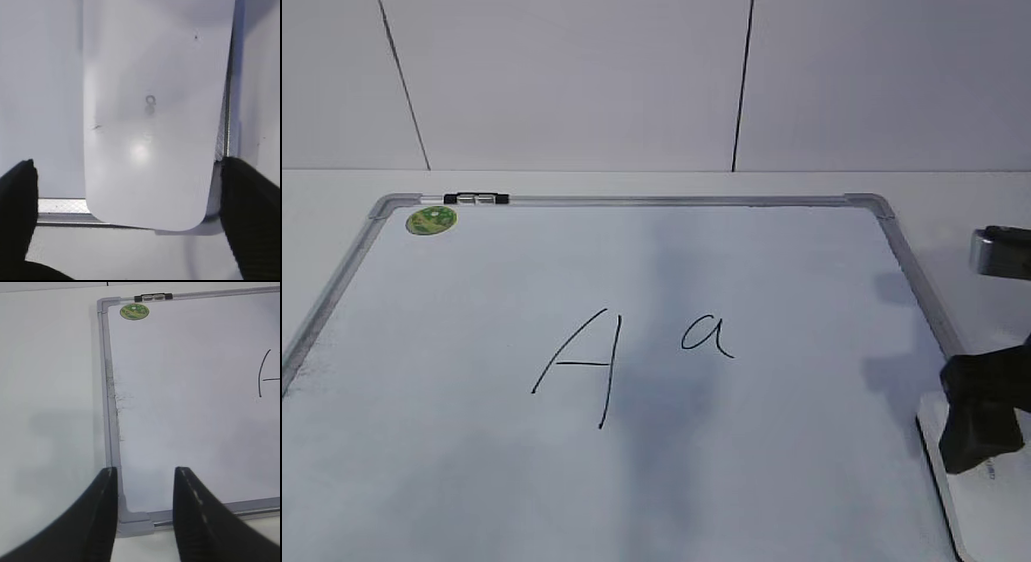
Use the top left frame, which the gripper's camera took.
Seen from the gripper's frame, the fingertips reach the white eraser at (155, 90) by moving 1.3 centimetres to the right, 2.4 centimetres up and 3.1 centimetres forward.
